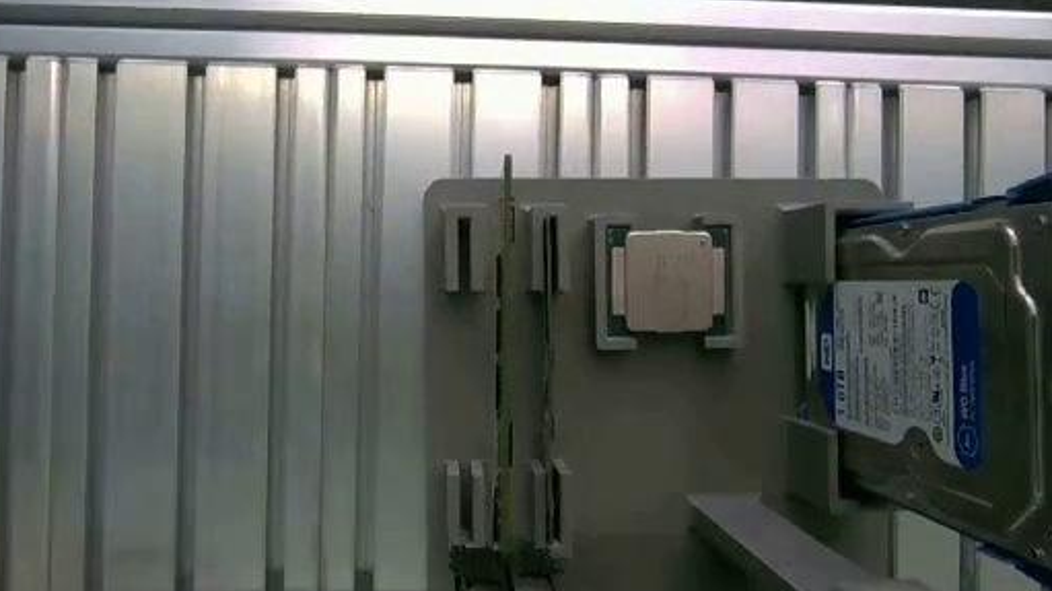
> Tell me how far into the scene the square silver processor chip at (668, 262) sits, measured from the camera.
Roughly 34.7 centimetres.
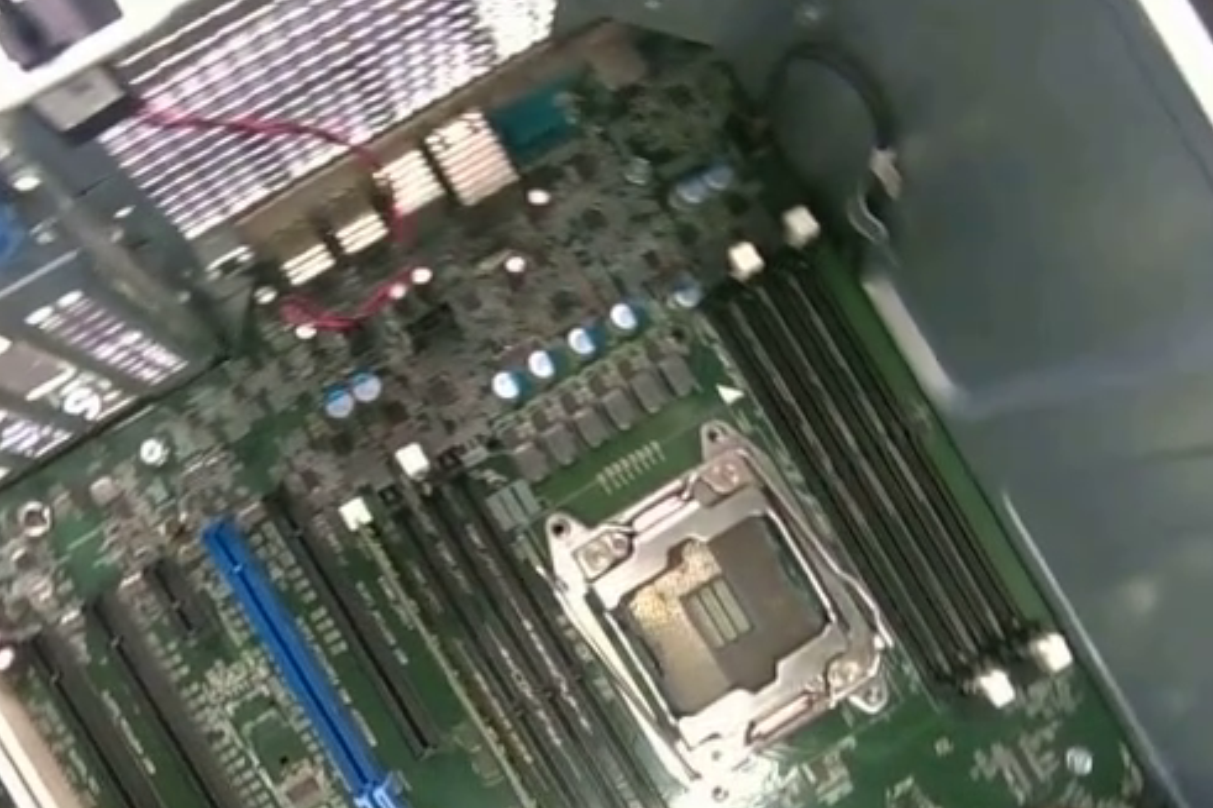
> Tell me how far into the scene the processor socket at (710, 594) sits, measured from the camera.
Roughly 29.6 centimetres.
